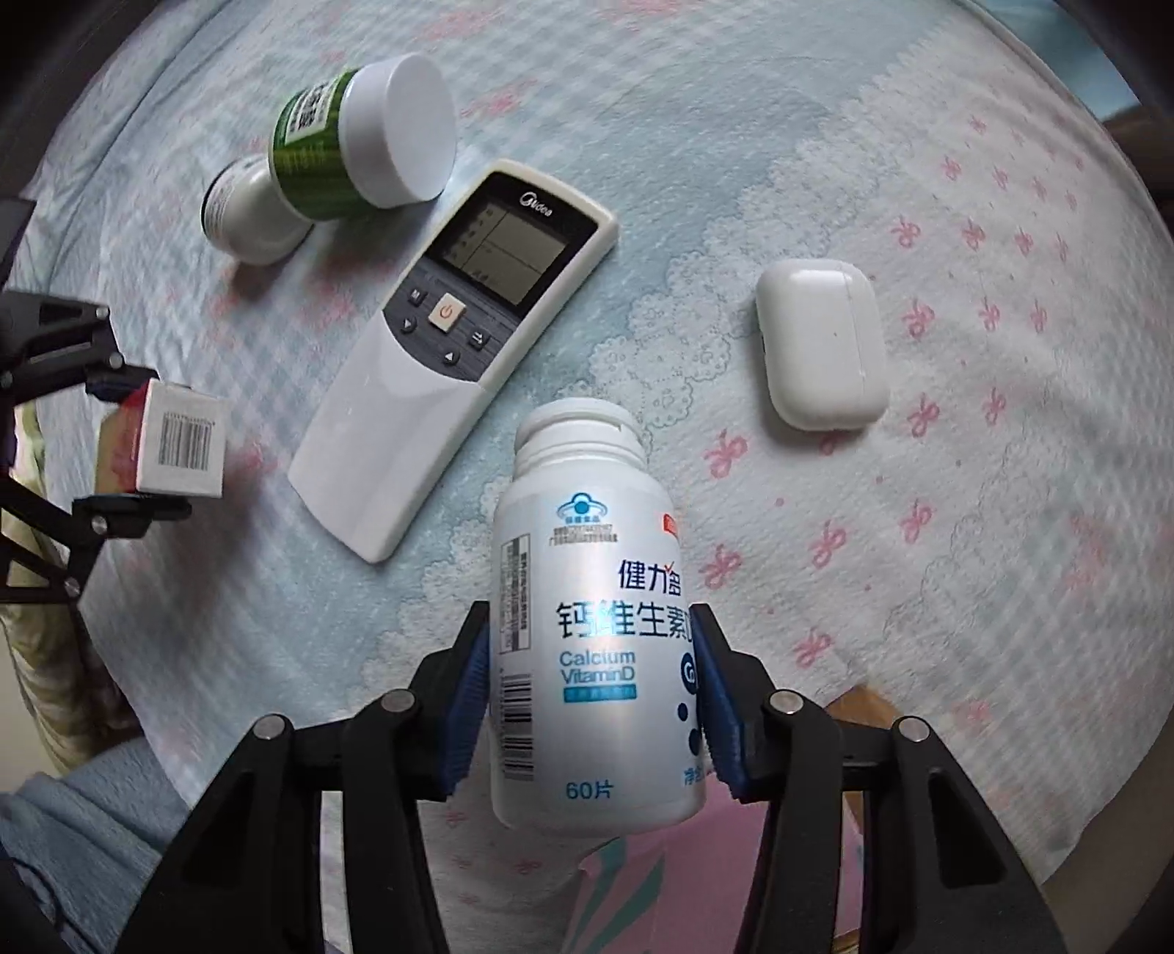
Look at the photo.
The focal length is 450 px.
1. If the photo were rotated 180 degrees, which side would the white earbud case at x=817, y=346 end up on, left or right?
1: left
2: right
1
2. Would the white earbud case at x=817, y=346 mostly fit inside a crop of the image's right half?
1: yes
2: no
1
